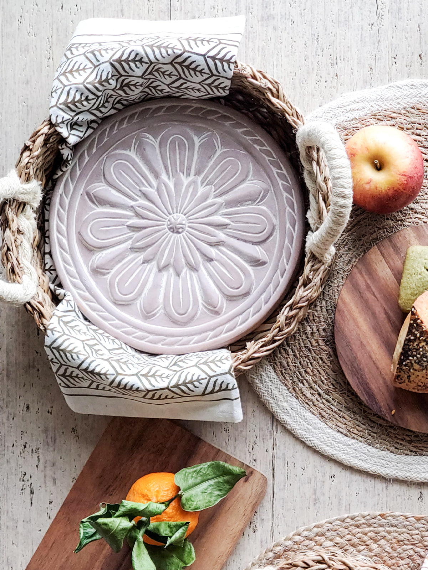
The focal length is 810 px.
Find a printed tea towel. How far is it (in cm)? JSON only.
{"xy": [76, 113], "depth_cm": 72.6}
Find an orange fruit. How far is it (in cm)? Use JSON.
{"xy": [159, 495], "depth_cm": 69.6}
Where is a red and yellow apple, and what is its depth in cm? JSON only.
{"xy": [385, 168], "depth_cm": 70.9}
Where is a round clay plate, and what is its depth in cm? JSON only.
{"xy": [177, 226], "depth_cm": 76.2}
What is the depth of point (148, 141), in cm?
76.8
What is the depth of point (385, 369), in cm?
73.6
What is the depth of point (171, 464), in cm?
76.2
